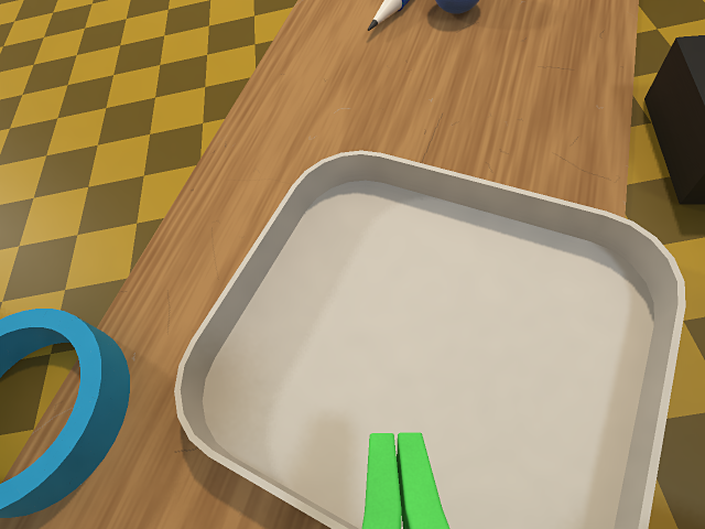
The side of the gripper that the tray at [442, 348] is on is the right.
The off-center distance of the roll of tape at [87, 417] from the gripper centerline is 13.4 centimetres to the left.
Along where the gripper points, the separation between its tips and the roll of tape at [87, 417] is 5.5 centimetres.
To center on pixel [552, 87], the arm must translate right.
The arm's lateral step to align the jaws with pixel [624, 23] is 18.0 centimetres to the right.
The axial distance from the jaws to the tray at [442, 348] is 8.0 centimetres.
